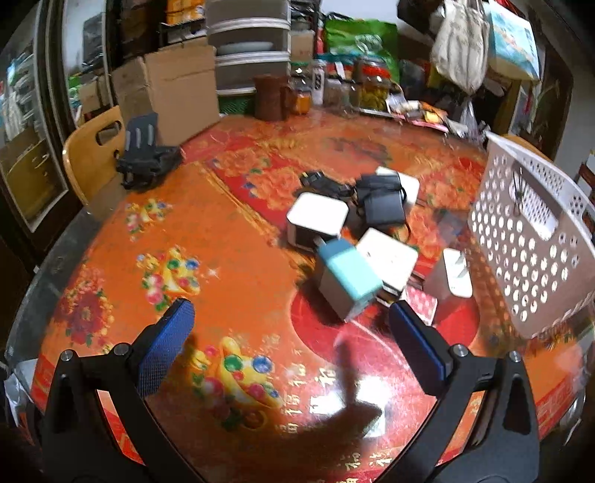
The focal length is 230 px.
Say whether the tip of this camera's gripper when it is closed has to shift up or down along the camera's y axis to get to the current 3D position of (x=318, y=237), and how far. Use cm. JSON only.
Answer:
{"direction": "up", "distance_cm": 3.2}

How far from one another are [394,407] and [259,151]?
1.314ft

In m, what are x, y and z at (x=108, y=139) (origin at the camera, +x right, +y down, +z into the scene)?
(-0.513, -0.267, 0.447)

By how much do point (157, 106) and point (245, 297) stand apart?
373 mm

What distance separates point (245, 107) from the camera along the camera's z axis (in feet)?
1.83

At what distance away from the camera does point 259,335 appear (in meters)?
0.16

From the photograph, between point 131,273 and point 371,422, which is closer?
point 371,422

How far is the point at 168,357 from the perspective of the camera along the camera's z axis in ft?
0.25

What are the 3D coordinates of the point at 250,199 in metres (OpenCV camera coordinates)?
(-0.050, -0.043, 0.279)

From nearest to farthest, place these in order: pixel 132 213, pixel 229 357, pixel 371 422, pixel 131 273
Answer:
pixel 371 422, pixel 229 357, pixel 131 273, pixel 132 213

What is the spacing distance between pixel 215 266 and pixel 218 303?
1.58 inches

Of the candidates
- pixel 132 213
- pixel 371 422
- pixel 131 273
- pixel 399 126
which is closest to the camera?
pixel 371 422

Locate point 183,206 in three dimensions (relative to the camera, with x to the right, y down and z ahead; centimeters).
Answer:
(-13.9, -3.6, 27.0)

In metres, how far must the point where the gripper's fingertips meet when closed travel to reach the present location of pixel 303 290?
0.06

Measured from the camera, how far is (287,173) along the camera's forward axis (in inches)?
12.73

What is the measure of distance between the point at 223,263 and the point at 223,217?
0.221 ft

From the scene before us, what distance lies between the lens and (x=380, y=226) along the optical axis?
8.36 inches

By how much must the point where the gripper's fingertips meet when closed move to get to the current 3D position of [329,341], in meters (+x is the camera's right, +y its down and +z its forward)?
(0.029, 0.046, 0.025)

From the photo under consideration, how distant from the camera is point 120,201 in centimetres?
28.2

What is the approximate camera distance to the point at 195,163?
0.35 meters

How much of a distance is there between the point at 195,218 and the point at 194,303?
0.11 m

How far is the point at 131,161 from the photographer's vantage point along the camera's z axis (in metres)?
0.27

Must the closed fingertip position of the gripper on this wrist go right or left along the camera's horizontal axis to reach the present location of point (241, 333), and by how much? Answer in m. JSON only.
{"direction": "left", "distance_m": 0.038}

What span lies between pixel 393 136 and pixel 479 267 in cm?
38.1

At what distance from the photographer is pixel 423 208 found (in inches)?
10.68

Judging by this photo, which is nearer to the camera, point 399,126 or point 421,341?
point 421,341
